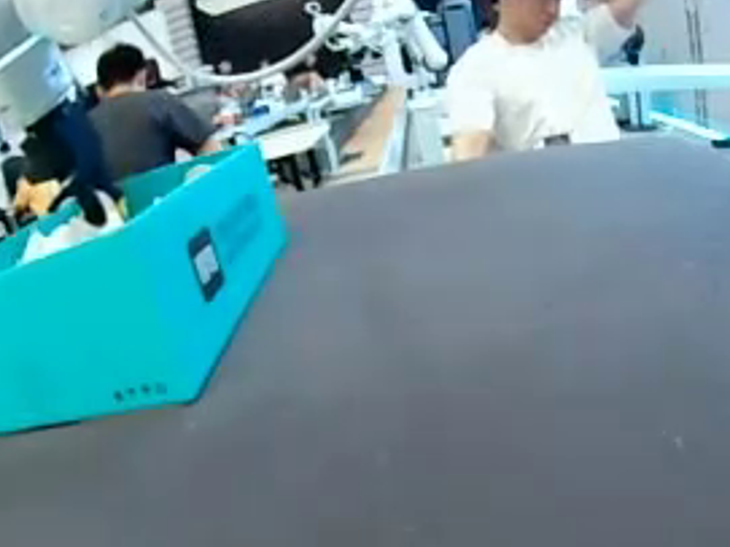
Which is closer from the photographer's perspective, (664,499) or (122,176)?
(664,499)

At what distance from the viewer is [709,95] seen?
403.2 cm

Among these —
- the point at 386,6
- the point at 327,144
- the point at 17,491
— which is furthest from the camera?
the point at 386,6

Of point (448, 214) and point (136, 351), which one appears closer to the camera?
point (136, 351)

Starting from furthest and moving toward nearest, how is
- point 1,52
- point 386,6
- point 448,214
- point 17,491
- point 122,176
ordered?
point 386,6 > point 122,176 > point 448,214 > point 1,52 > point 17,491

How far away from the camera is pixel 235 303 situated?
0.525 metres

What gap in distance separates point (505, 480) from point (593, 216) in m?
0.404

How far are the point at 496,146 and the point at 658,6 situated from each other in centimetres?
451.7

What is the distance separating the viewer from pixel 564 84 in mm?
1439

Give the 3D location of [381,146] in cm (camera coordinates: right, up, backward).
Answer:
(7.7, 69.2, -306.2)

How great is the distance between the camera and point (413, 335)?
16.61 inches

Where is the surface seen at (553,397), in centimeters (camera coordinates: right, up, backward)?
(10.8, -7.0, -31.0)

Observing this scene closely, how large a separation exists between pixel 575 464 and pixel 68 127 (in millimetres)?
595

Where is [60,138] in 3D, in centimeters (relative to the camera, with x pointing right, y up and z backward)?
(-34.1, 15.9, -56.1)

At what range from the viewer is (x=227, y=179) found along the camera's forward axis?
0.562 meters

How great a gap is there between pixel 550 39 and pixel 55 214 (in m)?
1.336

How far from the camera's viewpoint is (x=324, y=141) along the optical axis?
2266 millimetres

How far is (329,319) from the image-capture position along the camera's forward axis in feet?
1.588

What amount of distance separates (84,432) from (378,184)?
0.639 meters

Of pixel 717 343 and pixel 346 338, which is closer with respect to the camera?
pixel 717 343

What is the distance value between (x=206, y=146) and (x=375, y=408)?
5.668 ft

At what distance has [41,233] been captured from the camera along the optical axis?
652 millimetres

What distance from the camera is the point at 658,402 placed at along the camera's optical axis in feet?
0.921
